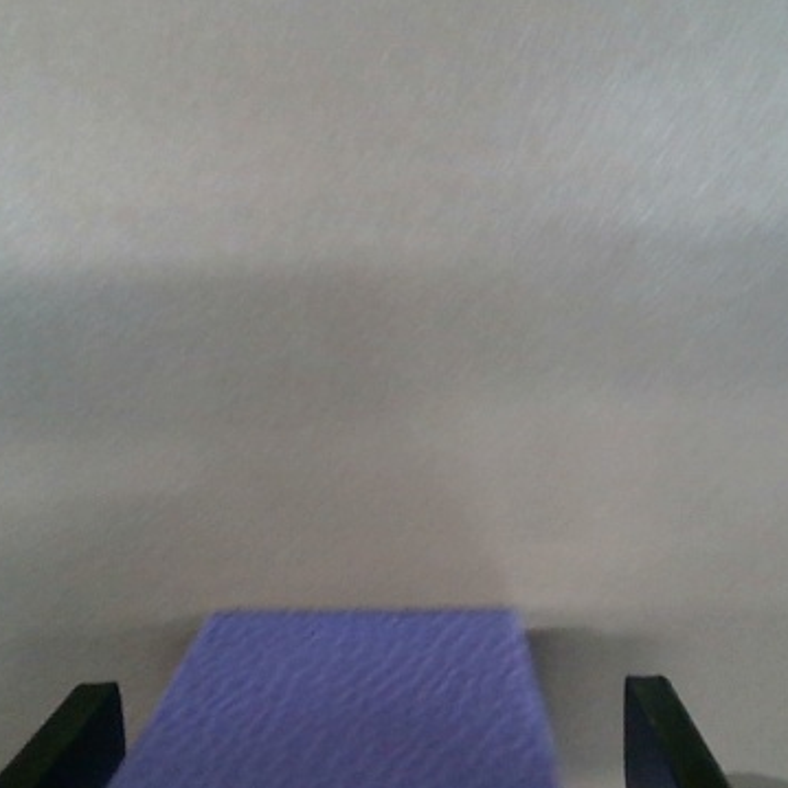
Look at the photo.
Input: Please estimate the fingertips' distance from the purple block at (x=332, y=762).
A. 16 cm
B. 4 cm
C. 8 cm
D. 33 cm
Output: B
